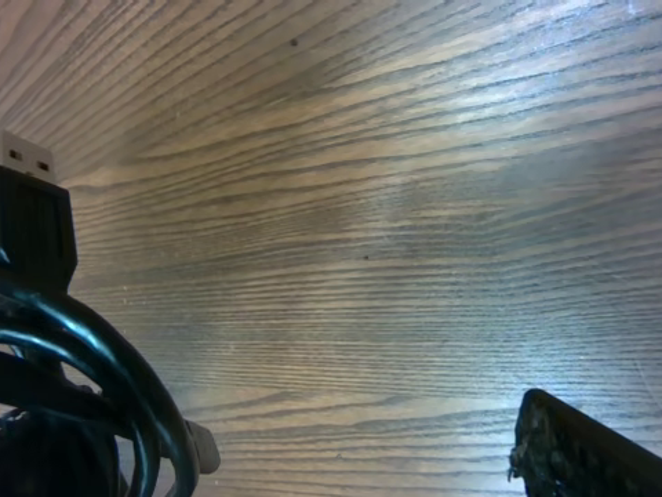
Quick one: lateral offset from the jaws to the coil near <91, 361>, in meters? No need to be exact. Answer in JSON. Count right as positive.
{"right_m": -0.04}

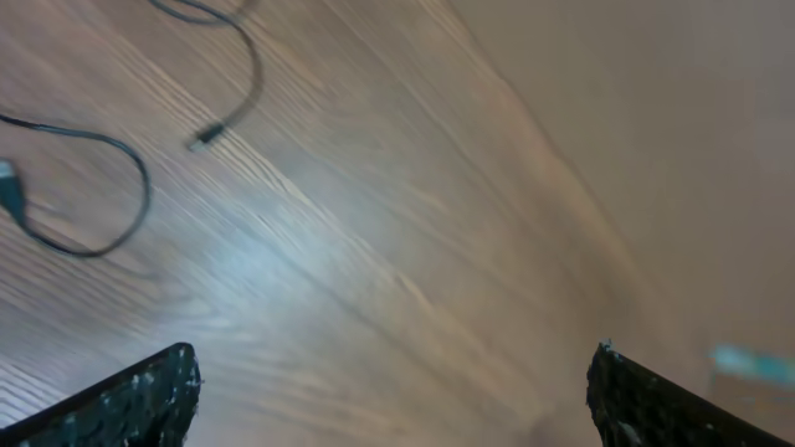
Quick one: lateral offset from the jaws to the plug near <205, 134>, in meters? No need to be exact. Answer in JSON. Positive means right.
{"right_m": -0.20}

